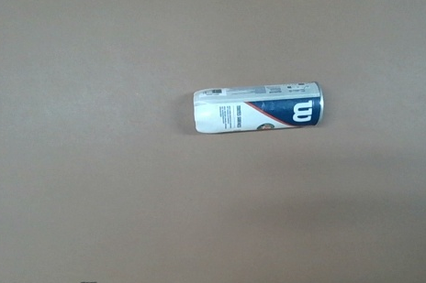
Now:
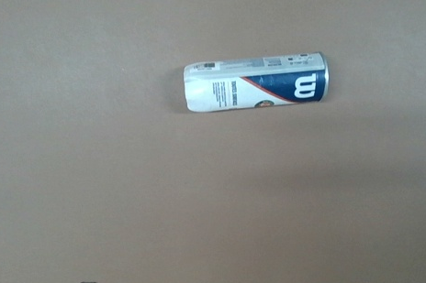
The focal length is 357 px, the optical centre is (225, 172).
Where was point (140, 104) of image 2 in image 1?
[152, 126]
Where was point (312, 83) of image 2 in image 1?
[309, 109]
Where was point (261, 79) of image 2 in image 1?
[263, 104]
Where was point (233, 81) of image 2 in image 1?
[238, 105]
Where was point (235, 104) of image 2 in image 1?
[239, 127]
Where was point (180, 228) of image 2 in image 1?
[185, 242]
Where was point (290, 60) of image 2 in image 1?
[289, 88]
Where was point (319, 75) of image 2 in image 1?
[315, 102]
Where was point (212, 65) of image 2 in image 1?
[219, 91]
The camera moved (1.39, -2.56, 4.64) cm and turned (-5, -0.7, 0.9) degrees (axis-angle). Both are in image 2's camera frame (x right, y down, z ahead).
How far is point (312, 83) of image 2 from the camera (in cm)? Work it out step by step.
In image 1: (309, 109)
Lens distortion: small
Corrected for the turn = (309, 109) rotated by (5, 0.7, -0.9) degrees = (314, 75)
Parallax in y = 75 - 83 = -8 px, too small to triangulate
Depth by eye ~ 52.1 cm
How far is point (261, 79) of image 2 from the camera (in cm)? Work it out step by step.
In image 1: (263, 104)
Lens distortion: small
Corrected for the turn = (263, 104) rotated by (5, 0.7, -0.9) degrees = (267, 70)
Parallax in y = 70 - 79 = -9 px, too small to triangulate
Depth by eye ~ 51.5 cm
